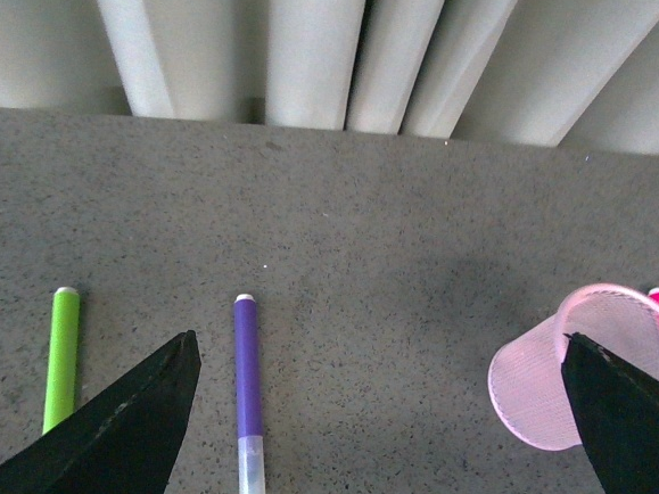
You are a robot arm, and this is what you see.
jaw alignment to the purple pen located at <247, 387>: left: 0.07 meters, down: 0.15 meters
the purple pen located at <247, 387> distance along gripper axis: 0.14 meters
